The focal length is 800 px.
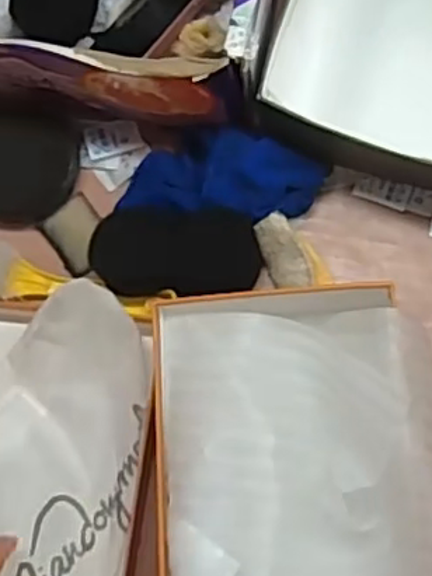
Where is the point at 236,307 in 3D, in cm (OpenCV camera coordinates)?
(1.5, 1.2, 58.7)

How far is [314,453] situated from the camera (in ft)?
1.928

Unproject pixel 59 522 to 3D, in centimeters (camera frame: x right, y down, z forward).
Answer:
(-10.6, 15.8, 60.1)

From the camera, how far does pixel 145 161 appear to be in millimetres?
664

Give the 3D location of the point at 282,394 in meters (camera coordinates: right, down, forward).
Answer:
(0.047, 0.071, 0.569)

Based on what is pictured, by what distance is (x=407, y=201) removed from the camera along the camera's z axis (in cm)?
64.6

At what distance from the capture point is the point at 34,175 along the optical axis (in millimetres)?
676

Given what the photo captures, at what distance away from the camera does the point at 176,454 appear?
552 mm

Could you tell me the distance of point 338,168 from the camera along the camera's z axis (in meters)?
0.658

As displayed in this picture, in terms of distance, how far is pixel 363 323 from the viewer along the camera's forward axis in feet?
1.809

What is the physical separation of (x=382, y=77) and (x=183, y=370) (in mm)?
278

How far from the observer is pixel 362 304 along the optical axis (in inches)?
21.95

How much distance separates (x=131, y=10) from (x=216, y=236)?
217 millimetres

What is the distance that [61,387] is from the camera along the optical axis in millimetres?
634

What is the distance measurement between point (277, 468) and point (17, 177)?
0.316 metres

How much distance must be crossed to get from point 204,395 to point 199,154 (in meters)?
0.204
